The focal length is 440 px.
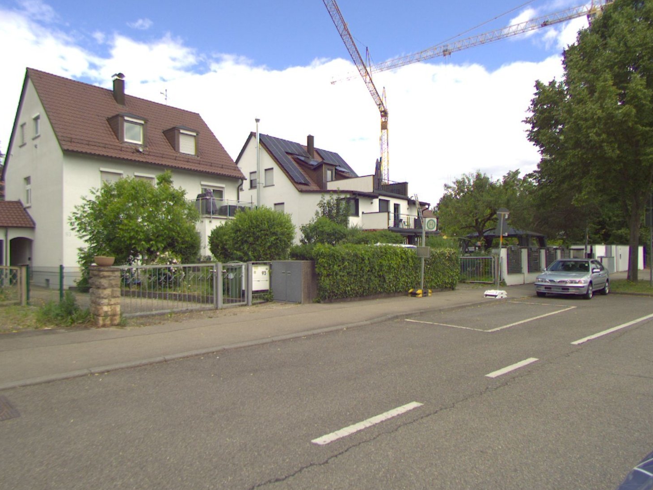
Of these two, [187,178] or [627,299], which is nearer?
[627,299]

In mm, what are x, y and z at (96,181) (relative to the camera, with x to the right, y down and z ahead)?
(-11333, -3027, 21018)

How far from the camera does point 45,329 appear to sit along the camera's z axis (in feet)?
23.6

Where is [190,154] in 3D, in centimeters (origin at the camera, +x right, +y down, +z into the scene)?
(-809, -517, 2580)

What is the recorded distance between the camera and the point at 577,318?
1067 cm

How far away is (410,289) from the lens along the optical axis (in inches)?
583

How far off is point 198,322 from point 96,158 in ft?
53.6

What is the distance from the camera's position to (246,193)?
36410mm

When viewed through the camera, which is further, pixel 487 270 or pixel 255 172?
pixel 255 172

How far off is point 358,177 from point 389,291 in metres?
19.7

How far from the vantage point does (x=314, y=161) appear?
36172 millimetres

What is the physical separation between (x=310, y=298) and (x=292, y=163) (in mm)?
24080

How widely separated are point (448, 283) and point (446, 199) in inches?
360

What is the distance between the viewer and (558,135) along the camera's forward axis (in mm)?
19922

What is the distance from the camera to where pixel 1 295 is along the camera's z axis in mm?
12749

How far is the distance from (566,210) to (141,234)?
25.3 metres

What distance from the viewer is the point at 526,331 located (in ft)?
29.2

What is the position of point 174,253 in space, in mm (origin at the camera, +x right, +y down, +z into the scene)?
(-6208, 336, 17609)

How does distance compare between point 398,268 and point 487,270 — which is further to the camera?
point 487,270

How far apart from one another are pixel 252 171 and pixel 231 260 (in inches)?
970

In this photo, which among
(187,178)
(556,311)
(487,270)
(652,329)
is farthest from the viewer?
(187,178)

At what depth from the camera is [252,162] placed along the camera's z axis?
36.0 m

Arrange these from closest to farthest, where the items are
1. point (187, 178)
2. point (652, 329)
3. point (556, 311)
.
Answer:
point (652, 329) → point (556, 311) → point (187, 178)
